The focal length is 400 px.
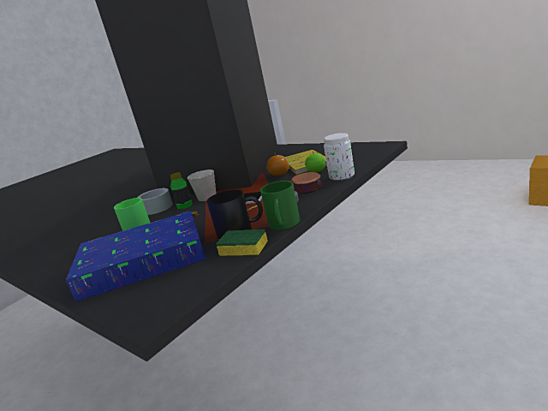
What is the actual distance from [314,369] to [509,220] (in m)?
1.670

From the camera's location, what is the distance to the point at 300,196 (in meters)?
1.091

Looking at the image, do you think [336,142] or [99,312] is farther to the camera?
[336,142]

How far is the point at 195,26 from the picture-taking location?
1.100 meters

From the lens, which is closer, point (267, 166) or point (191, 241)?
point (191, 241)

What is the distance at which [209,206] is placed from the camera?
91.1cm

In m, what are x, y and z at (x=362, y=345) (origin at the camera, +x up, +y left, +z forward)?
(-0.633, -0.401, 1.811)

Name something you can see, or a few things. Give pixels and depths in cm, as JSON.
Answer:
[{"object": "box", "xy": [134, 255], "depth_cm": 82.3}, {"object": "mug", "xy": [231, 211], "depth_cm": 89.8}, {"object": "can", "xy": [306, 182], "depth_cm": 108.8}]

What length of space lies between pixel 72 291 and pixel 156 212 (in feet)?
1.456

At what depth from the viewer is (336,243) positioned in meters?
2.740

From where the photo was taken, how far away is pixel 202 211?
3.738ft

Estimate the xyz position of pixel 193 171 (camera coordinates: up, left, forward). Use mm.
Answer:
(108, 259, 1281)

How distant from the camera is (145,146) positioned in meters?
1.281

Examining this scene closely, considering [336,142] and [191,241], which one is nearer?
[191,241]

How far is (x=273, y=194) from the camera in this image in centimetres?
88.7

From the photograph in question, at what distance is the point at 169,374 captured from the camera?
1895 millimetres

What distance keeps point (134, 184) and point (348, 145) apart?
3.005ft

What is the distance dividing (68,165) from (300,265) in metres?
1.522
